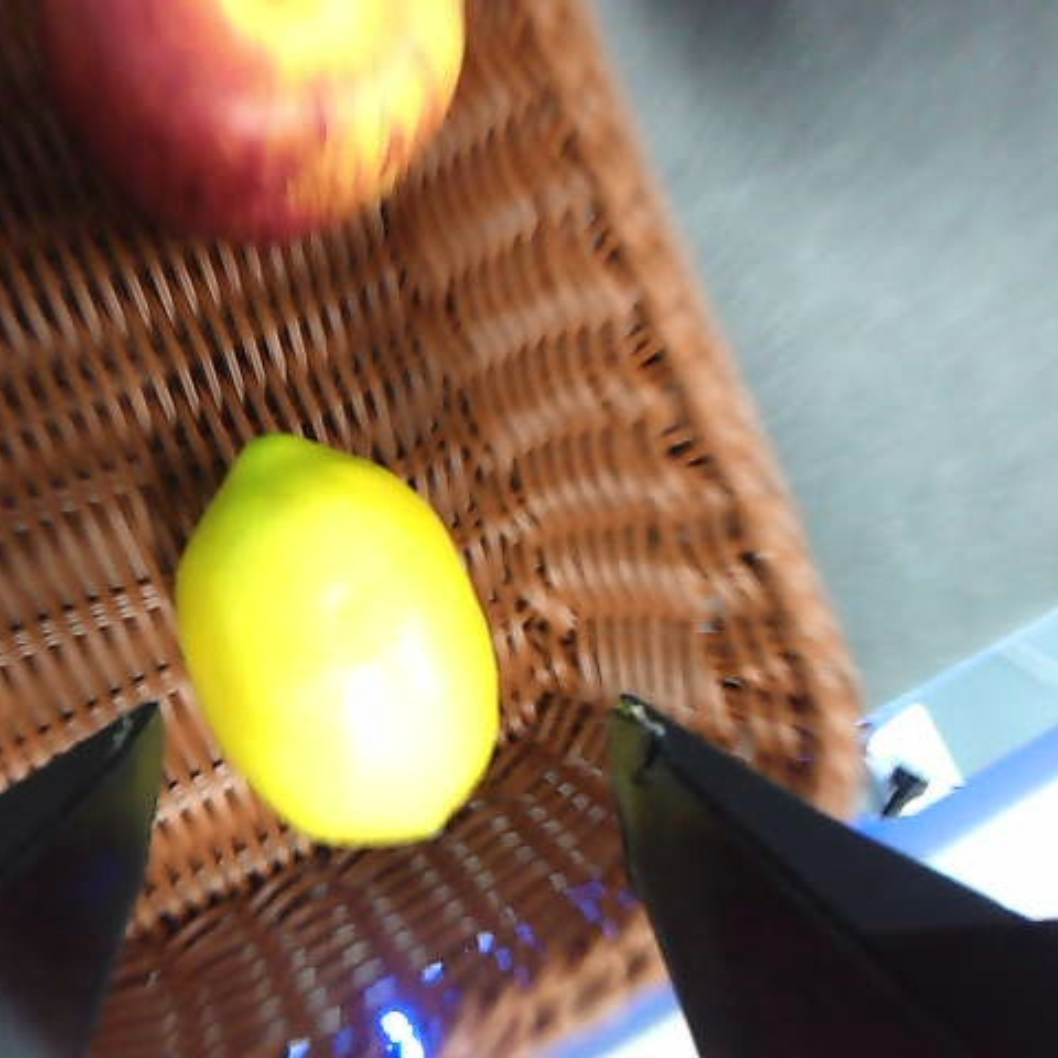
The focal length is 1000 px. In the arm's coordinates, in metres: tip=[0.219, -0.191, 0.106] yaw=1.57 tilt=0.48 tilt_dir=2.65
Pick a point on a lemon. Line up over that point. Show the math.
Lemon: pixel (338, 638)
Where the gripper would land: (329, 700)
Offset right in the picture: about 0.001 m
Offset up in the picture: about 0.011 m
Picture right, in the arm's axes = (cos(yaw), sin(yaw)) = (cos(1.57), sin(1.57)) = (0.001, 1.000)
Picture up, in the arm's axes = (-sin(yaw), cos(yaw)) = (-1.000, 0.001)
Move = offset right * picture right + offset up * picture up = 0.001 * (0.001, 1.000) + 0.011 * (-1.000, 0.001) = (-0.011, 0.001) m
Goal = tip + move = (0.219, -0.191) + (-0.011, 0.001) = (0.208, -0.190) m
Length of the move = sqrt((-0.011)^2 + 0.001^2) = 0.011 m
Lined up before the move (within 0.02 m)? 0.011 < 0.02, so yes
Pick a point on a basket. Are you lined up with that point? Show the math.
Basket: pixel (591, 444)
Where the gripper would land: (329, 700)
Offset right in the picture: about 0.060 m
Offset up in the picture: about 0.050 m
Picture right, in the arm's axes = (cos(yaw), sin(yaw)) = (cos(1.57), sin(1.57)) = (0.001, 1.000)
Picture up, in the arm's axes = (-sin(yaw), cos(yaw)) = (-1.000, 0.001)
Move = offset right * picture right + offset up * picture up = 0.060 * (0.001, 1.000) + 0.050 * (-1.000, 0.001) = (-0.050, 0.060) m
Goal = tip + move = (0.219, -0.191) + (-0.050, 0.060) = (0.169, -0.131) m
Length of the move = sqrt((-0.050)^2 + 0.060^2) = 0.078 m
Lined up (within 0.02 m)? 0.078 >= 0.02, so no
